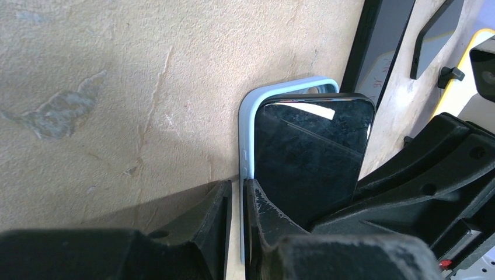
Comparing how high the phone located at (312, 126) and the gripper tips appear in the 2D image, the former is higher.
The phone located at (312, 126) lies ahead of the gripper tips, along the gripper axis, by 2.5 centimetres.
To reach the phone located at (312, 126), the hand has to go right.
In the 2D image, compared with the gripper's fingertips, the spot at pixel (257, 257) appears lower.
